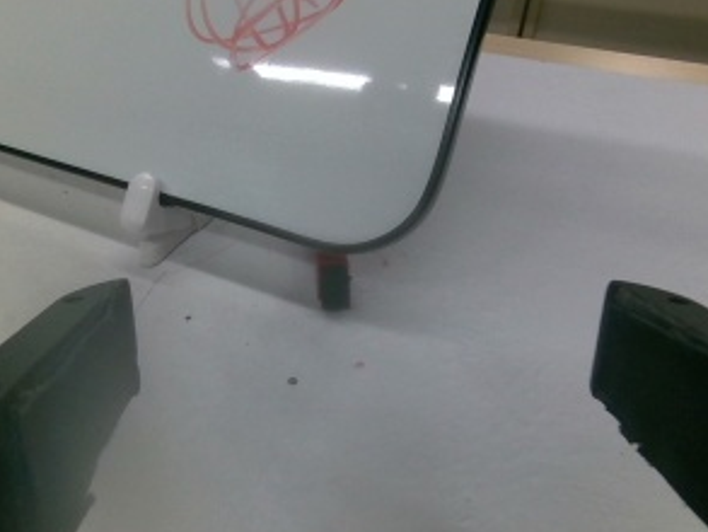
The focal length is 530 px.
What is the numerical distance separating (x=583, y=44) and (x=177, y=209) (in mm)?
1445

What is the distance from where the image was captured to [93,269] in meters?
0.20

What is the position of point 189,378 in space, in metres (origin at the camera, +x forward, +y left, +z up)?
(0.165, 0.053, -0.036)

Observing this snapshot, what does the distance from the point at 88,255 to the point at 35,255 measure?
0.02 metres

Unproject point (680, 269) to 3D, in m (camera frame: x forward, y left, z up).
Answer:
(0.214, -0.127, -0.001)

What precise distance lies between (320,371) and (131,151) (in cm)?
11.0

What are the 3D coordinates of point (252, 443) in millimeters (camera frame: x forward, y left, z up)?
(150, 30, -52)

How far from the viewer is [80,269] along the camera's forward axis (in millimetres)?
199

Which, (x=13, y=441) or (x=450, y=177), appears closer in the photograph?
(x=13, y=441)

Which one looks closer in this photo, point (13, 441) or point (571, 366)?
point (13, 441)

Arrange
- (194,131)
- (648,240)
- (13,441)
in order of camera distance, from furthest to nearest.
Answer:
(648,240)
(194,131)
(13,441)

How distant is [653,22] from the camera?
1.29 m

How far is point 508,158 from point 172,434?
20.6 cm

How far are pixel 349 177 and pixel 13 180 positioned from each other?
179 mm

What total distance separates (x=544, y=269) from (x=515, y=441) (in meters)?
0.08

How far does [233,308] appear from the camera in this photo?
0.615 ft

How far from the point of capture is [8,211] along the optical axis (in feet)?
0.74

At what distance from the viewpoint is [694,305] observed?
0.09 m

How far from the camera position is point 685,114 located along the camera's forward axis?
0.31 meters

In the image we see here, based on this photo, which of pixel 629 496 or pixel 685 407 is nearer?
pixel 685 407

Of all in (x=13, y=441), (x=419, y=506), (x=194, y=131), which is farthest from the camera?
(x=194, y=131)

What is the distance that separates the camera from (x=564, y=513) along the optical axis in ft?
0.46

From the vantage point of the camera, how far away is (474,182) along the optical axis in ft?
0.83
